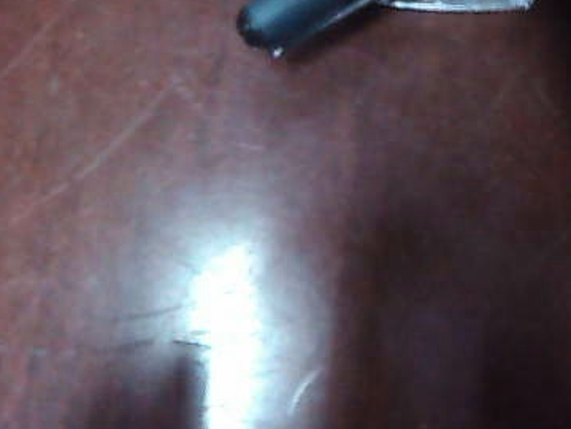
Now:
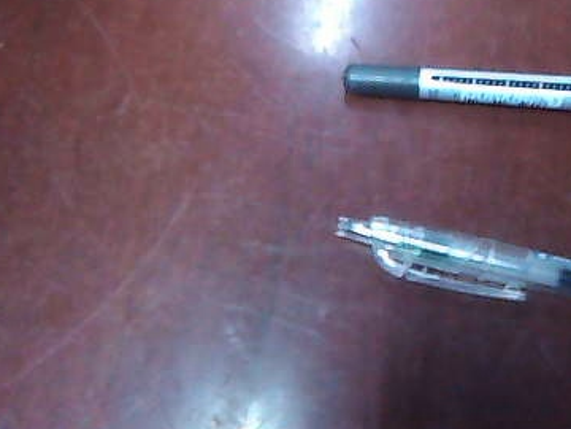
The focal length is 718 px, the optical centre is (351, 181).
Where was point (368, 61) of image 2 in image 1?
out of view
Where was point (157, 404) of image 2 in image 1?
[97, 160]
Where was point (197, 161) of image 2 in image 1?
out of view
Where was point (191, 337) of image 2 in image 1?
[130, 86]
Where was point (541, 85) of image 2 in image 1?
out of view
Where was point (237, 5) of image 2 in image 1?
out of view
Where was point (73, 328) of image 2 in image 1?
out of view
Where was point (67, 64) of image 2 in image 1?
out of view
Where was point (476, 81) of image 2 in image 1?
out of view
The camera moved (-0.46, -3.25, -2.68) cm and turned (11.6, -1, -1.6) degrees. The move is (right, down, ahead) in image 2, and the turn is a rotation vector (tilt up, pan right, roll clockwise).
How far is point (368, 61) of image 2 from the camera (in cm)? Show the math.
Match in image 1: out of view, so can't triangulate
Depth ≈ 23.0 cm
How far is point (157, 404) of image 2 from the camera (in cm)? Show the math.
Match in image 1: (97, 160)
Lens distortion: small
With the camera's turn undone = (97, 160) rotated by (-11.6, 1, 1.6) degrees = (106, 299)
Shift in y = 299 - 404 = -105 px
Pixels from centre = 299 - 181 = 118 px
Depth = (focal length × move down - pixels from centre × move ahead) / shift = (718 × (-3.25) - 118 × (-2.68)) / (-105) = (-2333.5 - (-316.24)) / (-105) = -2017.26 / (-105) = 19.2 cm
